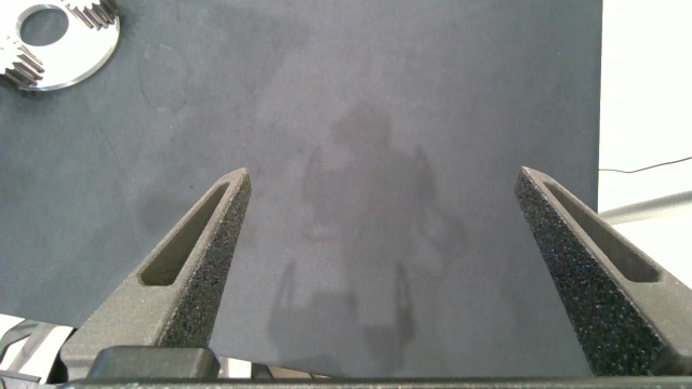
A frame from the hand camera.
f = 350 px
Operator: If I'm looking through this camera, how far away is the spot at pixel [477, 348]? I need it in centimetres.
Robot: 32.0 cm
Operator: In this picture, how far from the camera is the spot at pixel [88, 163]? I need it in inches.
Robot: 13.1 in
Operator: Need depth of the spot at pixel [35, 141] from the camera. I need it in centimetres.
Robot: 33.3 cm
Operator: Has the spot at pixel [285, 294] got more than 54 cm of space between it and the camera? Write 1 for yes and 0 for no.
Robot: 0
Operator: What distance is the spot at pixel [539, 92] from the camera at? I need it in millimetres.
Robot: 386 mm
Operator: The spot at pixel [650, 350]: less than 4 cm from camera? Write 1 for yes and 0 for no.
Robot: 0
